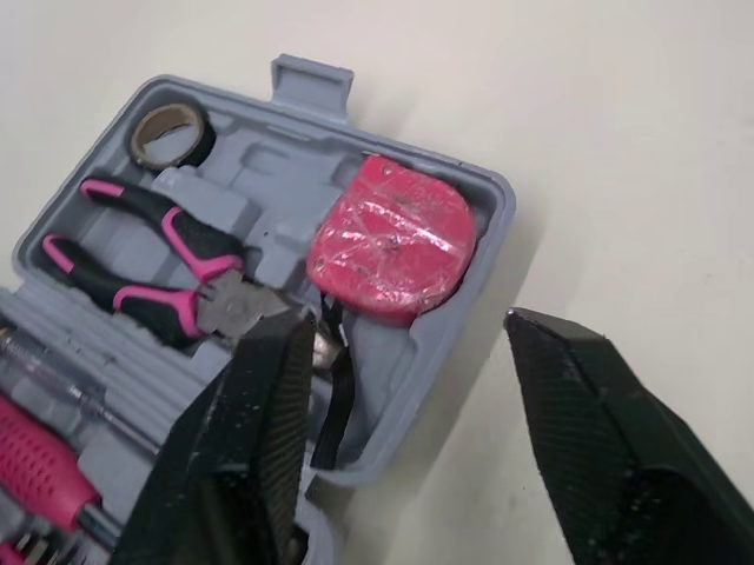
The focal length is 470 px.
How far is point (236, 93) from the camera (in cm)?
22.3
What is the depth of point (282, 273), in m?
0.187
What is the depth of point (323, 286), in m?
0.175
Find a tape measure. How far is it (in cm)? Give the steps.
Position in the image: (394, 238)
Edges: (360, 311), (431, 176)
Apparent span = √((431 - 360)² + (311 - 176)²) = 153 px
True span ≈ 5.9 cm
Depth = focal length × true span / apparent span = 470 × 5.9 / 153 = 18.1 cm
